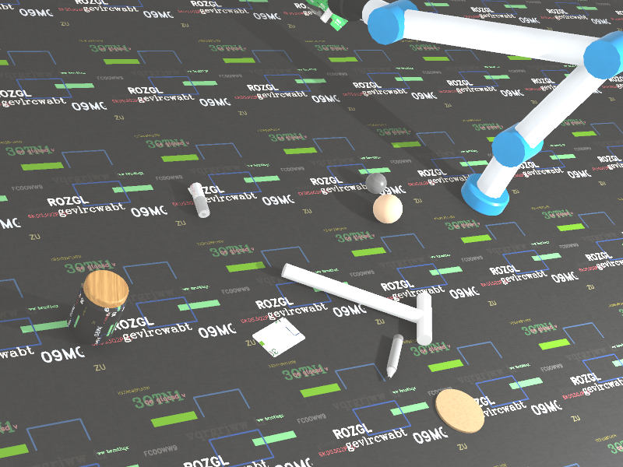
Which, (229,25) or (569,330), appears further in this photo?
(229,25)

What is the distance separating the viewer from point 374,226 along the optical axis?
251.3 cm

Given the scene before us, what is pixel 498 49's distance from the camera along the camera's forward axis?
249.8cm

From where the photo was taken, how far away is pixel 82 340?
200.7 cm

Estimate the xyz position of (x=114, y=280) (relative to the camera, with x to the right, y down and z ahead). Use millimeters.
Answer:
(-299, 71, 1993)

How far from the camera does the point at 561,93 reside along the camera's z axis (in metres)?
2.50

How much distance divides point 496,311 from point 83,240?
2.610 ft

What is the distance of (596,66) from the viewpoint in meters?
2.42

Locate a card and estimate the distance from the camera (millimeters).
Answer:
[278,337], 2191 millimeters

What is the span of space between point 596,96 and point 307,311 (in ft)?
4.28

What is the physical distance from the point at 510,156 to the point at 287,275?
577 mm

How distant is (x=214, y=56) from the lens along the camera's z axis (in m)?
2.71

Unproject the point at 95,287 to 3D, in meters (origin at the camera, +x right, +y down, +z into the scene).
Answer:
(-0.324, 0.081, 1.967)

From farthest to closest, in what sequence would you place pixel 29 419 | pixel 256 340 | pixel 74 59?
pixel 74 59 > pixel 256 340 > pixel 29 419

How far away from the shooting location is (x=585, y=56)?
242.9 cm

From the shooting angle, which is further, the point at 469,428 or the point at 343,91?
the point at 343,91

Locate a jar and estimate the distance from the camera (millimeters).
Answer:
(98, 307), 1964 millimeters

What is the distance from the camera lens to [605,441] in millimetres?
2328

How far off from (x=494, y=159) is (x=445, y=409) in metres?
0.63
